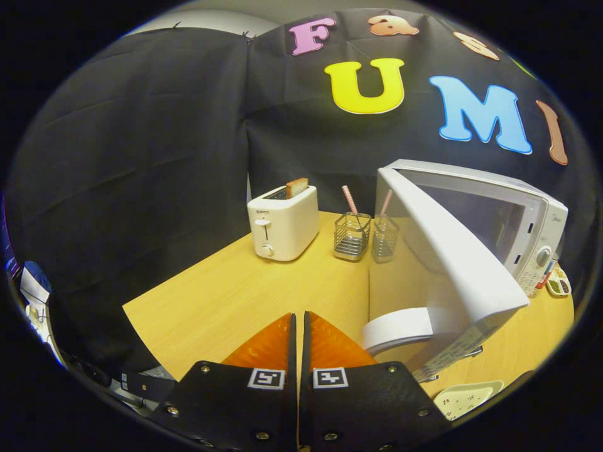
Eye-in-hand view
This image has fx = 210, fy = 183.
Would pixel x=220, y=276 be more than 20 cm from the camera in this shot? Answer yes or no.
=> Yes.
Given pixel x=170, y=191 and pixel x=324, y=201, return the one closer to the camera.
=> pixel x=170, y=191
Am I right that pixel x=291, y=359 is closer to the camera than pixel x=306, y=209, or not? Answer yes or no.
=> Yes.
